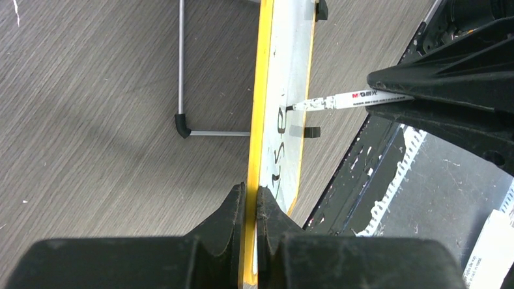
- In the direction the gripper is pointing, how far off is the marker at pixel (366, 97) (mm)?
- 62 mm.
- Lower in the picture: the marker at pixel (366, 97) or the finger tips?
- The finger tips are lower in the picture.
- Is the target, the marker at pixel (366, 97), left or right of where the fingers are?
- I'm going with right.
